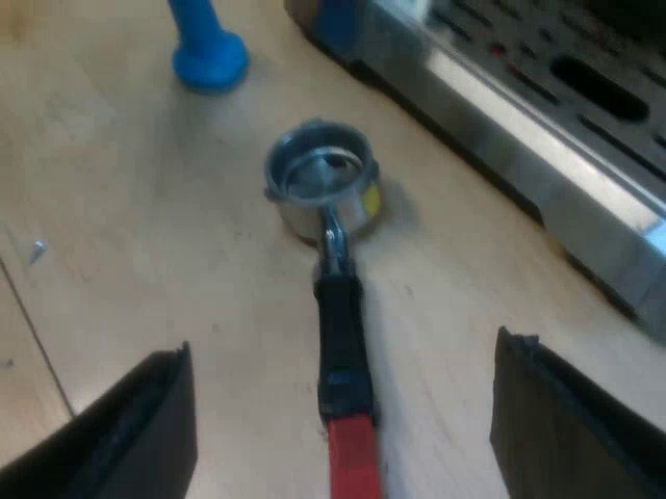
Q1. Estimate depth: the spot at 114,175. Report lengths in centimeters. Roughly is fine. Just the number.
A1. 40

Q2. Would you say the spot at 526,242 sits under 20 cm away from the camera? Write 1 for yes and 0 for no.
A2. 0

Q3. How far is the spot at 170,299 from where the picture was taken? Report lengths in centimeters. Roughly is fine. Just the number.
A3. 35

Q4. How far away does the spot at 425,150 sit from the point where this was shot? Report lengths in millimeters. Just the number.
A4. 384

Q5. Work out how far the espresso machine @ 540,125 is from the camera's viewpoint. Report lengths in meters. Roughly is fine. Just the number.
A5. 0.31

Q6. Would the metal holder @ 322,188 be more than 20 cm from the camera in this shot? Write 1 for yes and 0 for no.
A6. 1

